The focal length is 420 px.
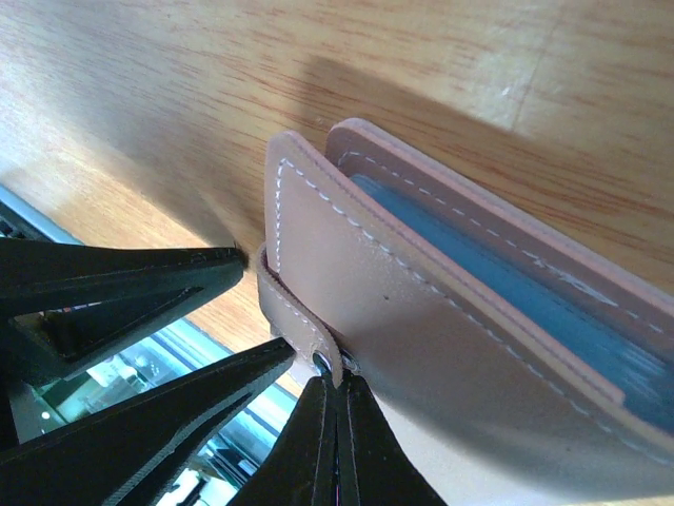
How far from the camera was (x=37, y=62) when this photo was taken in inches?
5.11

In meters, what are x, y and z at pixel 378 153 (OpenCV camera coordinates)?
(0.007, -0.015, 0.064)

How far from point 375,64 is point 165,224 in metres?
0.123

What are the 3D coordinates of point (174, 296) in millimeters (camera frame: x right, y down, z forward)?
(-51, 15, 131)

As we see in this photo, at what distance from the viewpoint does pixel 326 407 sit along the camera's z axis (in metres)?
0.077

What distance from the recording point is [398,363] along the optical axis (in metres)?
0.077

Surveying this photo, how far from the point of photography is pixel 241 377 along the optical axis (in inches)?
4.07

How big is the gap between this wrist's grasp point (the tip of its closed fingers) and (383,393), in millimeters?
12

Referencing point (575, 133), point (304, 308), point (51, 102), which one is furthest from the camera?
point (51, 102)

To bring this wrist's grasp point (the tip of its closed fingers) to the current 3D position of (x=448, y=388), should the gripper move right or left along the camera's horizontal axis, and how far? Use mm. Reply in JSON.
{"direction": "right", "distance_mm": 19}

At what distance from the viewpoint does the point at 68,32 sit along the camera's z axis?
0.105 m

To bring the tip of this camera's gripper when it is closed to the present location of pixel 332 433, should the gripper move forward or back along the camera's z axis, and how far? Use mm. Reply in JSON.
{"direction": "back", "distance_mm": 25}

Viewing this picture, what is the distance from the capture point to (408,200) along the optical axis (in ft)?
0.212

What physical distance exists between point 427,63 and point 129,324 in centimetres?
11.9

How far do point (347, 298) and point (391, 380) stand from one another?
0.81 inches

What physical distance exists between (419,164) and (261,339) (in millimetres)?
140

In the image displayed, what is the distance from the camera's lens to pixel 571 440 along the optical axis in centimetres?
5.4

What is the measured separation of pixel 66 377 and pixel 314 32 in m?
0.134

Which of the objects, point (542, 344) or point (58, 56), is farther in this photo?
point (58, 56)

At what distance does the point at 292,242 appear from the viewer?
80 millimetres

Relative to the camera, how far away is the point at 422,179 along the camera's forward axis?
6.2 cm

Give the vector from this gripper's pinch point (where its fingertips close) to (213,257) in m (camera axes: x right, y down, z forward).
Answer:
(-0.037, -0.032, 0.029)

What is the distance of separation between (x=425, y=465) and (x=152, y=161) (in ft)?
0.379

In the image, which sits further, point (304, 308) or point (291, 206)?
point (304, 308)

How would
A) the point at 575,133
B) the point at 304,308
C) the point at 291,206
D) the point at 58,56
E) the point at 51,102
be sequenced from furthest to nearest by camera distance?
the point at 51,102, the point at 58,56, the point at 304,308, the point at 291,206, the point at 575,133

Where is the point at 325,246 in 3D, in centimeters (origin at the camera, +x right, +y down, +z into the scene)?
(-0.1, -0.1, 7.1)

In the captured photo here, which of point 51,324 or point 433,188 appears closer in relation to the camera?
point 433,188
